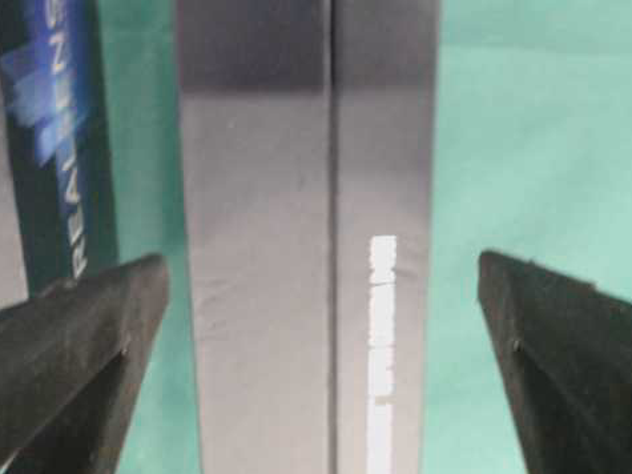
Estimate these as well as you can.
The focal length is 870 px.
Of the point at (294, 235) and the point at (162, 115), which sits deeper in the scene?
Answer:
The point at (162, 115)
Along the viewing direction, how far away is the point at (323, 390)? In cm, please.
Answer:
Approx. 19.6 cm
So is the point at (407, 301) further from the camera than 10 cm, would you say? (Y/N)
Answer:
Y
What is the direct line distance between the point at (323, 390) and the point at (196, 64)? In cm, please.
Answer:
Approx. 7.8 cm
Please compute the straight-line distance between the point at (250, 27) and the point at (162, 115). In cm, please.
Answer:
Approx. 10.3 cm
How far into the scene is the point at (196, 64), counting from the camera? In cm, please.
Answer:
Approx. 17.0 cm
